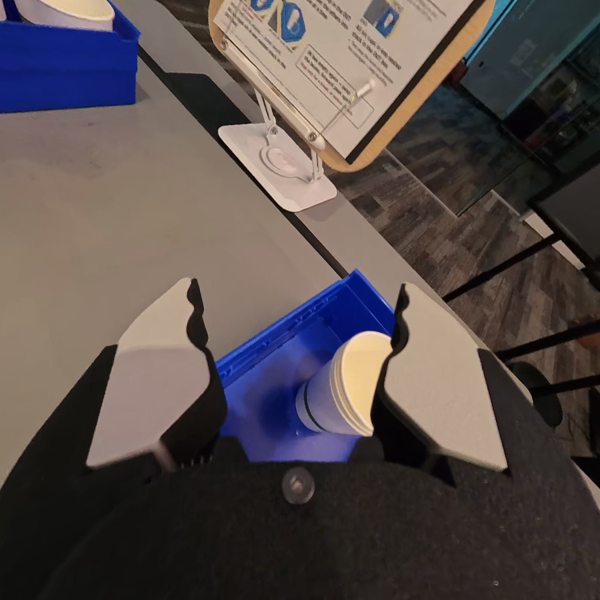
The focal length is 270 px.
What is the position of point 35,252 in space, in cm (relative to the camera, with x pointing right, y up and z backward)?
(-28.5, 5.0, -28.9)

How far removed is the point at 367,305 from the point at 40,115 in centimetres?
51.6

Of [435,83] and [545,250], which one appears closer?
[435,83]

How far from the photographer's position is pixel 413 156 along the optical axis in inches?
109.80

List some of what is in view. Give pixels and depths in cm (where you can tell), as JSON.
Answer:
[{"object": "loose cups", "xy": [73, 7]}, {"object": "white stand", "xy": [281, 166], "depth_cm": 52.2}]

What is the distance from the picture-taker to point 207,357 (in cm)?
8.0

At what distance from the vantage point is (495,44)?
14.187 feet

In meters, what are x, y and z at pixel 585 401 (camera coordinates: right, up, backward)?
(1.975, -0.711, -1.854)

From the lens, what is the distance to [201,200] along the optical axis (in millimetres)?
416

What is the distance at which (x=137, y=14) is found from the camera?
0.584m

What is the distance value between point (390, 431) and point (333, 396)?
164 mm

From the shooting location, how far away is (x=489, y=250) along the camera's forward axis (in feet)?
7.985

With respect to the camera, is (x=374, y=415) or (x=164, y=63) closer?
(x=374, y=415)

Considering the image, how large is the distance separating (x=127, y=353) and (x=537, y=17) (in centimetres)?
670.9

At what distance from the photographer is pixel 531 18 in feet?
13.051

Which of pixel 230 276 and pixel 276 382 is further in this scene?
pixel 230 276

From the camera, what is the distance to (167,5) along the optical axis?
221.4cm

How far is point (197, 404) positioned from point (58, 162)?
45.2 cm
